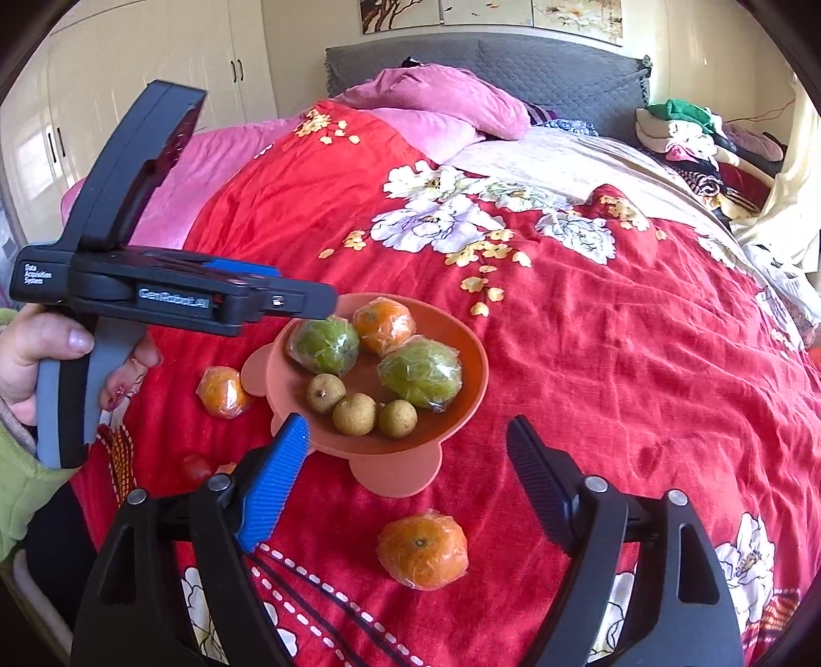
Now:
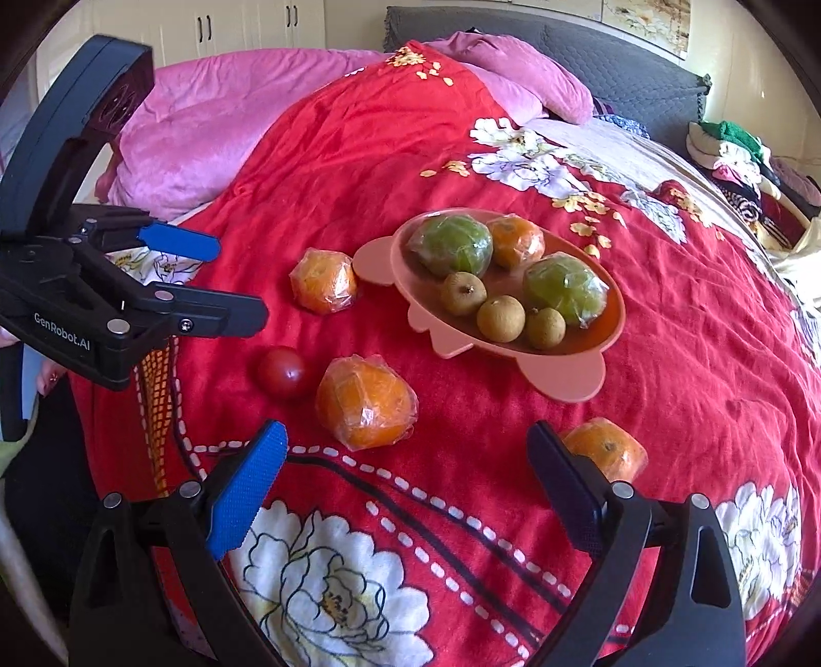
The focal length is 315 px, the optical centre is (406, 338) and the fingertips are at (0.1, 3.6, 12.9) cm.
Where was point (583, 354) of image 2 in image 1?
[419, 448]
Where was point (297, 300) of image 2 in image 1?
[206, 410]
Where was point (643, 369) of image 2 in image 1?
[506, 447]
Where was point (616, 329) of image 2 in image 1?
[469, 410]
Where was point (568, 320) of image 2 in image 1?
[421, 407]
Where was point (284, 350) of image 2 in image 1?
[195, 455]
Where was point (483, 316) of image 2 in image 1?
[336, 416]
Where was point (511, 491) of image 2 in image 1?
[359, 565]
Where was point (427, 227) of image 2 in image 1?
[296, 333]
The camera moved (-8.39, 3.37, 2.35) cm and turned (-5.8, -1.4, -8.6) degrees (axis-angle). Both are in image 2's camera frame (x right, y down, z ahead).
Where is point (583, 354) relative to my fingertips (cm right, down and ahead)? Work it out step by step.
In image 1: (419, 448)
Lens distortion: too large to triangulate
Depth ≈ 13.6 cm
Right of the camera ≈ 8.6 cm
Down from the camera ≈ 0.8 cm
Offset = (right, down, depth) − fingertips = (8.6, 0.8, 13.6) − (0.1, 3.6, 12.9) = (8.5, -2.8, 0.7) cm
Between the fingers? no
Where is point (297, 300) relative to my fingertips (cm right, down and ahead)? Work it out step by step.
In image 1: (206, 410)
Lens distortion: too large to triangulate
Depth ≈ 17.9 cm
Right of the camera ≈ -6.5 cm
Down from the camera ≈ -2.3 cm
Offset = (right, down, depth) − fingertips = (-6.5, -2.3, 17.9) − (0.1, 3.6, 12.9) = (-6.6, -5.9, 5.0) cm
Between the fingers? no
